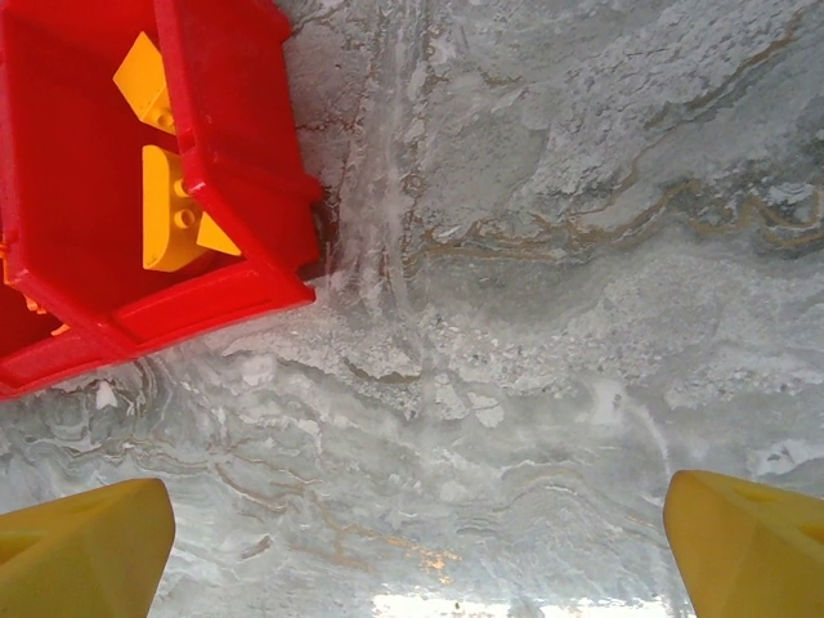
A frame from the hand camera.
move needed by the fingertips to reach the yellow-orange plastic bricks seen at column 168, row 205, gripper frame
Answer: Left by 12.0 cm, up by 1.4 cm and forward by 17.2 cm
